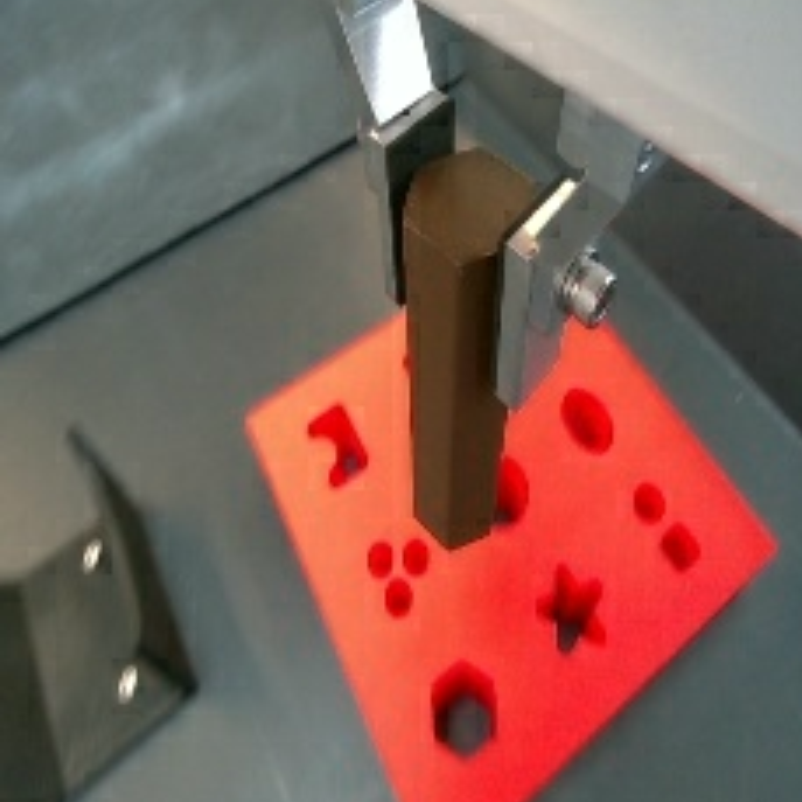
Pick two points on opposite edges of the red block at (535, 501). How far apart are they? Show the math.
Actual size ~ 22.3 cm
Opposite edges: (341, 651), (663, 404)
Size in the image = sqrt((663 - 341)**2 + (651 - 404)**2) = 406 px
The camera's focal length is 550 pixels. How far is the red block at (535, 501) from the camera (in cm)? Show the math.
Distance = focal length * actual size / size in the image = 550 * 22.3 / 406 = 30.2 cm
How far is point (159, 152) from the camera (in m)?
0.464
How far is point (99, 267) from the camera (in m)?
0.457
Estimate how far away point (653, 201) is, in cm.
42.3
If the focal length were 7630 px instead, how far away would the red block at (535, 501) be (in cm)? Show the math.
Distance = focal length * actual size / size in the image = 7630 * 22.3 / 406 = 419.1 cm
